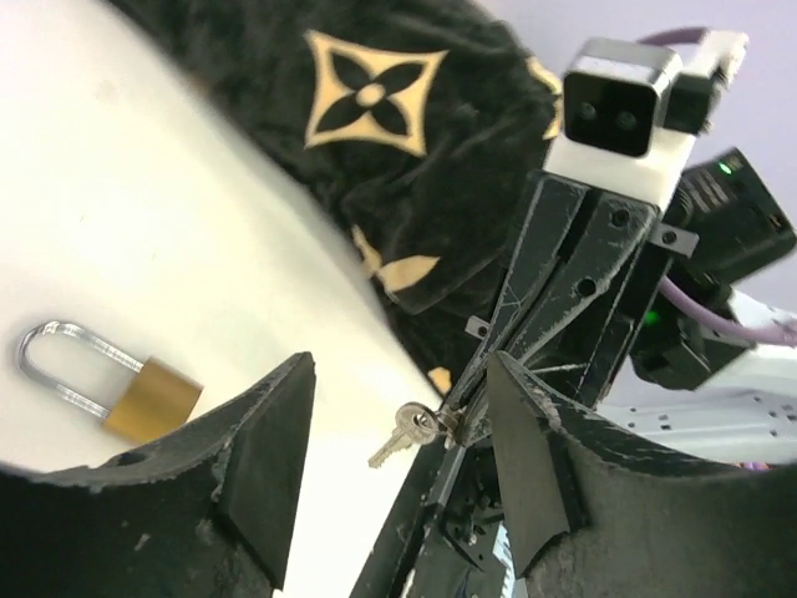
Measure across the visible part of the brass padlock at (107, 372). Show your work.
Physical span ≈ 4.8 cm
Opposite edges: (88, 412), (120, 349)
Span in pixels = sqrt((120 - 88)^2 + (412 - 349)^2) = 71 px
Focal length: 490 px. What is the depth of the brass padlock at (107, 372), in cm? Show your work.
Depth = focal length * physical span / span in pixels = 490 * 4.8 / 71 = 33.1 cm
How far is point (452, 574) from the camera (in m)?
0.460
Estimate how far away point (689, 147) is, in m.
0.211
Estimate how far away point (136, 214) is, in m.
0.408
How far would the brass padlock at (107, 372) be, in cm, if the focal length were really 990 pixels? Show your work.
Depth = focal length * physical span / span in pixels = 990 * 4.8 / 71 = 66.9 cm
